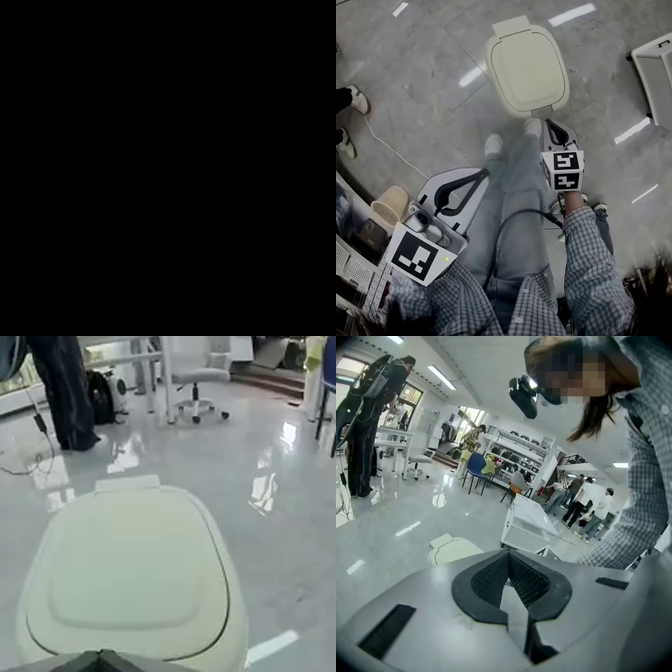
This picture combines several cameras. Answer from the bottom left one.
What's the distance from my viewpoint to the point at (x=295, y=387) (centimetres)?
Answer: about 322.7 centimetres
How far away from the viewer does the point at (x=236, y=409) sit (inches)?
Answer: about 94.5 inches
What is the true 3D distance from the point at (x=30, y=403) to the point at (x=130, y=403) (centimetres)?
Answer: about 218.1 centimetres
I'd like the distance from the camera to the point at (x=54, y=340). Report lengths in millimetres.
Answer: about 1114 millimetres
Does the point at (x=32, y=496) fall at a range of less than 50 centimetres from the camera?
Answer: nope
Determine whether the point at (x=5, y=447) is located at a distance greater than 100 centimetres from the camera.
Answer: yep
